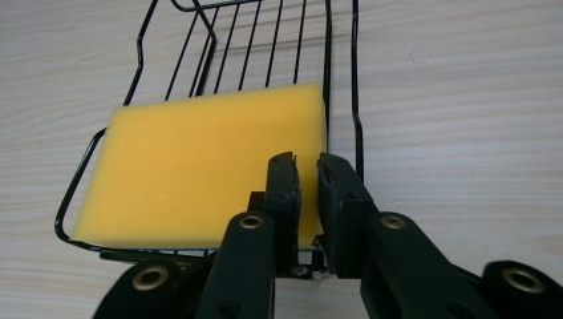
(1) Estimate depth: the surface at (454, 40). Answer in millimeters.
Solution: 207 mm
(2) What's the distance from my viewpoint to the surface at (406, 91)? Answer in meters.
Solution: 0.197 m
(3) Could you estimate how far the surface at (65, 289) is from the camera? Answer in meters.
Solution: 0.191 m
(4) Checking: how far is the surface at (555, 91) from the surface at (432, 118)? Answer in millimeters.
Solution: 71 mm
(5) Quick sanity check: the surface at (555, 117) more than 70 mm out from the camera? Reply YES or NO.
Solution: YES
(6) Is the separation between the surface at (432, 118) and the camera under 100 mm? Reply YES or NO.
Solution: NO
